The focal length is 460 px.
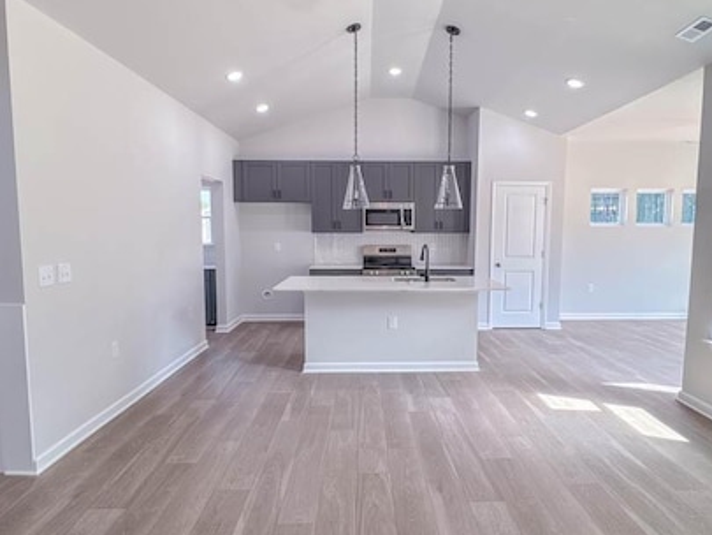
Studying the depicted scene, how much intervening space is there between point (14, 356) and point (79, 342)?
1.60 ft

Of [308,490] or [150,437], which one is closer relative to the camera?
[308,490]

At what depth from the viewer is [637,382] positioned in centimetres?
419

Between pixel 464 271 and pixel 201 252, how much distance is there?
11.2 ft

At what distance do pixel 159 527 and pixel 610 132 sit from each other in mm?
6762

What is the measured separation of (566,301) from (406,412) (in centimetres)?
458

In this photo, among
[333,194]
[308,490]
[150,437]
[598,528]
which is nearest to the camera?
[598,528]

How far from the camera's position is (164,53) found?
365 cm

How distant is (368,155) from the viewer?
684 cm

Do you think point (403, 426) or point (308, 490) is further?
point (403, 426)

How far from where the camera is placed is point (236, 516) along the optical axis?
2.33 metres

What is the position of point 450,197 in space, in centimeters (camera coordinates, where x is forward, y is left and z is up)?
(397, -83, 60)

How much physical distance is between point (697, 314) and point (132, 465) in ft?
13.8

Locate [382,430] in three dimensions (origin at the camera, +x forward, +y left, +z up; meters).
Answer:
(3.28, -0.20, -1.15)

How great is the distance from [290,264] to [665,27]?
5.28 m

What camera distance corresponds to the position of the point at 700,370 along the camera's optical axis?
3.51 metres

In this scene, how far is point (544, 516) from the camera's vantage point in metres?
2.25

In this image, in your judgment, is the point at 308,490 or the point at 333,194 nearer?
the point at 308,490

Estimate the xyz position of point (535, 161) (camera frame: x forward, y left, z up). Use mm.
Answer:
(6303, -2506, 1475)

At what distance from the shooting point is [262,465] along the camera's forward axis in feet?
9.26

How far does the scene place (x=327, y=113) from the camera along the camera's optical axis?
6.72 metres

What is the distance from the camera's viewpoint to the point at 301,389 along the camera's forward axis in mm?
4125

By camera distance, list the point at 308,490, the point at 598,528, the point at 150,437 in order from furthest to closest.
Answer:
the point at 150,437 > the point at 308,490 > the point at 598,528
